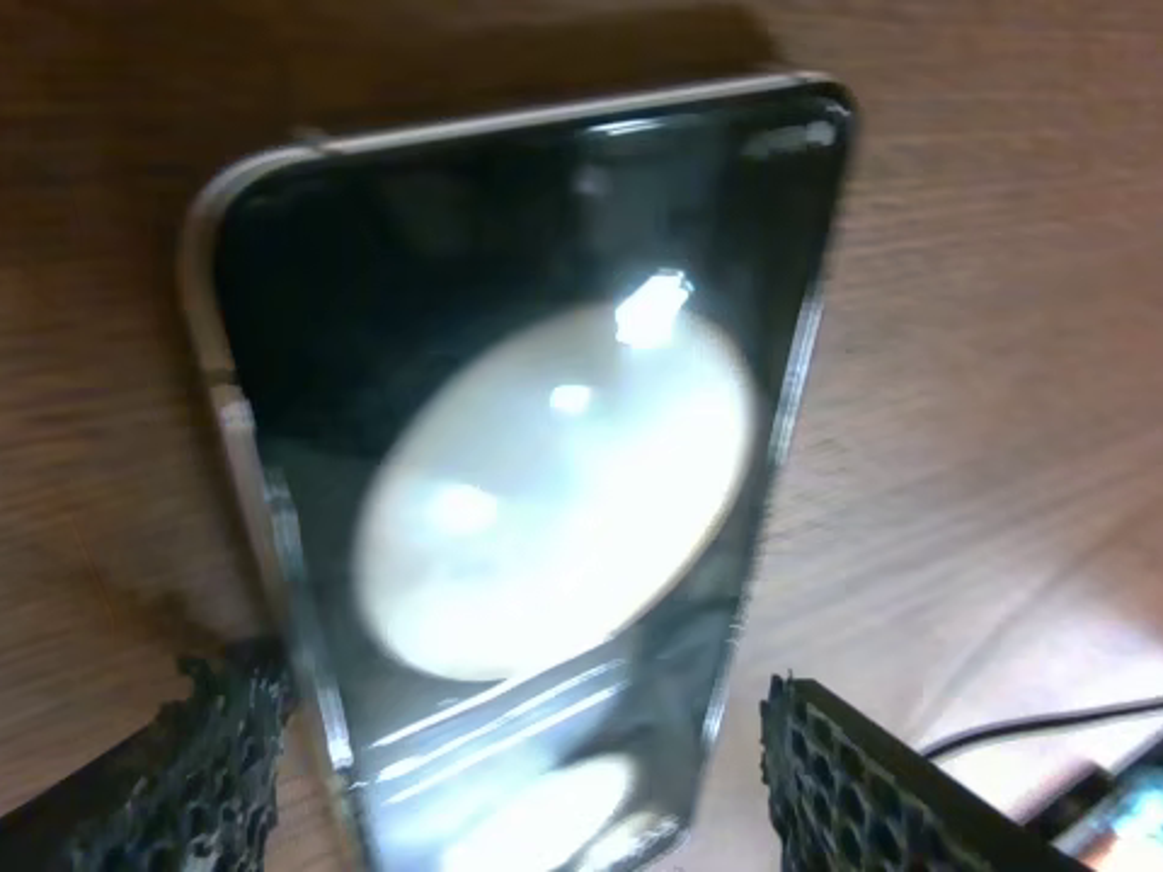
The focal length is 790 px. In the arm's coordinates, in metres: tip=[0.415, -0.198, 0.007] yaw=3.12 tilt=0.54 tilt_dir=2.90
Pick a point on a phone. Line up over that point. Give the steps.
Phone: pixel (500, 291)
Going straight down, the gripper lands at: (486, 654)
Error right in the image ~ 0.001 m
Error up in the image ~ 0.051 m
Image right, in the arm's axes = (cos(yaw), sin(yaw)) = (cos(3.12), sin(3.12)) = (-1.000, 0.022)
Image up, in the arm's axes = (-sin(yaw), cos(yaw)) = (-0.022, -1.000)
Move = error right * image right + error up * image up = 0.001 * (-1.000, 0.022) + 0.051 * (-0.022, -1.000) = (-0.002, -0.051) m
Target = tip + move = (0.415, -0.198) + (-0.002, -0.051) = (0.413, -0.249) m
Distance to move = sqrt((-0.002)**2 + (-0.051)**2) = 0.051 m
Lined up before the move (within 0.02 m)? 0.051 >= 0.02, so no
